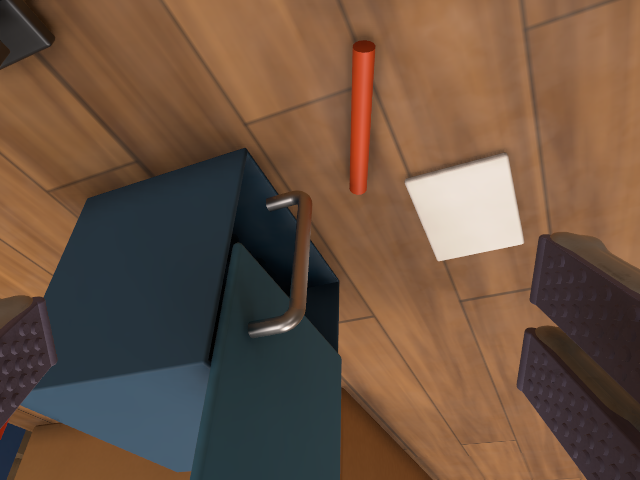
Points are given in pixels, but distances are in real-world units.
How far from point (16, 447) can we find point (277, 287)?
2177 mm

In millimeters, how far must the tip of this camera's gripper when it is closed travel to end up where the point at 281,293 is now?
293

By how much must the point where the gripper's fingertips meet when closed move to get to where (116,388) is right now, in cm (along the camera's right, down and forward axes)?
(-13.4, 8.2, 22.0)

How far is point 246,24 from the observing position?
0.348 meters

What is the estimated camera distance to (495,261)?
1.806ft

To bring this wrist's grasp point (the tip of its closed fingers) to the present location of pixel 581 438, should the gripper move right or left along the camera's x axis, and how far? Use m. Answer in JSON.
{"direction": "right", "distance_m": 0.063}

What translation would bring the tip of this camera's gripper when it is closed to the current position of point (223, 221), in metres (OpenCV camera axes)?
(-0.067, -0.035, 0.257)

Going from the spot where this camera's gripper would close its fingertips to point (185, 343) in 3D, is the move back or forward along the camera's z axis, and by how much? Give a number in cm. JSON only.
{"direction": "forward", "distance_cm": 19.8}

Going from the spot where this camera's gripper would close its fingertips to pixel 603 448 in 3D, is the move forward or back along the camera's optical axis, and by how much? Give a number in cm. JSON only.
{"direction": "back", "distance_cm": 2.8}

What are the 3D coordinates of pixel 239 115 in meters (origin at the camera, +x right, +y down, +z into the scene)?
(-0.065, -0.101, 0.410)

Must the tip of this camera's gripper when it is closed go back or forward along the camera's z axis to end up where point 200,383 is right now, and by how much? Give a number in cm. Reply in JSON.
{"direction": "forward", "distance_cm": 20.8}

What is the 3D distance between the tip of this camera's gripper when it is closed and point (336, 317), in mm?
433

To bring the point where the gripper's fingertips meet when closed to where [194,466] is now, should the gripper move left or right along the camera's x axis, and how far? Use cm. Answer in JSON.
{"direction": "left", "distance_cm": 6.3}

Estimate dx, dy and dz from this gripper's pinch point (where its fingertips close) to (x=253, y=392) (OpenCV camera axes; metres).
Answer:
(-0.039, 0.083, 0.215)

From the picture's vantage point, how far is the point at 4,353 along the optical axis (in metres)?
0.105

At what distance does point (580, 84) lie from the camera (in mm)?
375

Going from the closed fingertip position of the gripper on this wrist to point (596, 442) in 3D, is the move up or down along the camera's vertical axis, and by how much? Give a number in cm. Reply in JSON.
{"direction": "down", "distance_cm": 2.1}

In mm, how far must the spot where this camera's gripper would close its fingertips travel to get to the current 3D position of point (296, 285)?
230

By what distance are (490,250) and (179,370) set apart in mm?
343

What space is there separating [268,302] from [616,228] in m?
0.355
